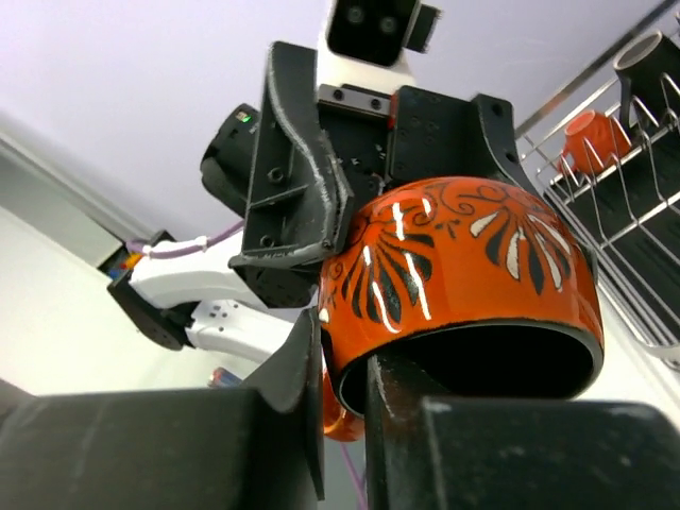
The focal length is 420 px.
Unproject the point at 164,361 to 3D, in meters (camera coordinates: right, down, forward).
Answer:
(-0.905, 0.492, 2.041)

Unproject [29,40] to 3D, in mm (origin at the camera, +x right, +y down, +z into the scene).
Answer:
(-453, -313, 587)

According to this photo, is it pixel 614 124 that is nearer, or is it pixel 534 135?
pixel 614 124

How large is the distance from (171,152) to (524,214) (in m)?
0.66

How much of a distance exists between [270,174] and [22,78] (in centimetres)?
68.3

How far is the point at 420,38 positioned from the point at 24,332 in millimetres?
2241

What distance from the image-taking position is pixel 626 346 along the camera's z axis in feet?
1.30

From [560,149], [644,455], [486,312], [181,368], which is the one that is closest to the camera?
[644,455]

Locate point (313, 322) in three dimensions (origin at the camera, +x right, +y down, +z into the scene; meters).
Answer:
(-0.011, 0.019, 0.129)

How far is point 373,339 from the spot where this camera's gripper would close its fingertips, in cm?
4.3

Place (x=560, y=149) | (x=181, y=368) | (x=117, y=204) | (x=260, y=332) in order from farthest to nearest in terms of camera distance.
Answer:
(x=181, y=368) → (x=117, y=204) → (x=560, y=149) → (x=260, y=332)

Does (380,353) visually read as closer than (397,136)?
Yes

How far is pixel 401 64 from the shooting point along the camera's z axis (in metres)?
0.20

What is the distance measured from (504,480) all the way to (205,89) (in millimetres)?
675

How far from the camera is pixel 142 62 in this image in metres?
0.59

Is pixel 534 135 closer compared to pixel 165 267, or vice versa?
pixel 165 267

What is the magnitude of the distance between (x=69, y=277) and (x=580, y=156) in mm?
2255

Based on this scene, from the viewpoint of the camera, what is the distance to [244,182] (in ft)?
0.94

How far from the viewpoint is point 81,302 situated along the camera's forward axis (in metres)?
1.99

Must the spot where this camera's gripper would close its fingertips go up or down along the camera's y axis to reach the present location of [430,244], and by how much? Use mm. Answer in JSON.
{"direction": "up", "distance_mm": 22}

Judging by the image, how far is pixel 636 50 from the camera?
44.7 cm

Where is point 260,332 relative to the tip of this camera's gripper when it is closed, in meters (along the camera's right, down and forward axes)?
(-0.103, 0.066, 0.349)

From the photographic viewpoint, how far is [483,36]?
1.797 feet

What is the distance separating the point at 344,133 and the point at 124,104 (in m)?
0.60

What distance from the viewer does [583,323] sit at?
10.6 cm

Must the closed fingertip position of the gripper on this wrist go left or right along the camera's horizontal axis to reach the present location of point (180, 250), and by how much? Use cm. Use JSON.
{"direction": "left", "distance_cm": 17.3}

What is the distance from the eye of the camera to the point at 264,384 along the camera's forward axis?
8.3cm
